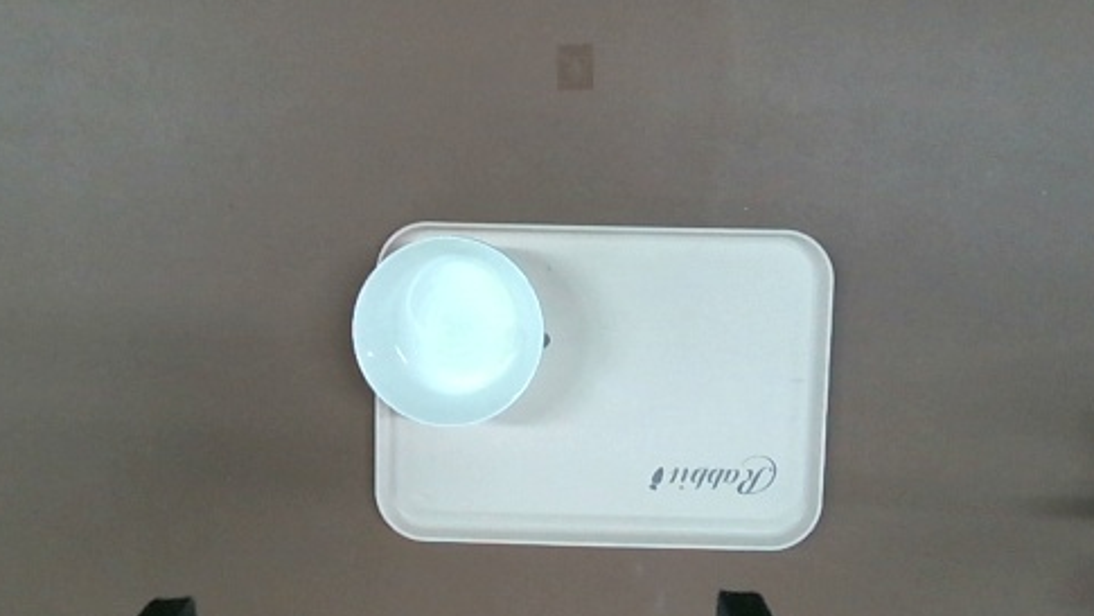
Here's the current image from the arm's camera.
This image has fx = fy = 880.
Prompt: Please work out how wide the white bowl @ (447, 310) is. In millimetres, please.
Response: Maybe 121 millimetres.

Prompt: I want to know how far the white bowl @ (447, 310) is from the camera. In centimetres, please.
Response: Roughly 58.3 centimetres.

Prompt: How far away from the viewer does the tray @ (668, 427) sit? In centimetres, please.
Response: I'd estimate 60.2 centimetres.

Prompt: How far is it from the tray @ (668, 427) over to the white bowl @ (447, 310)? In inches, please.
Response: 6.8 inches or so.

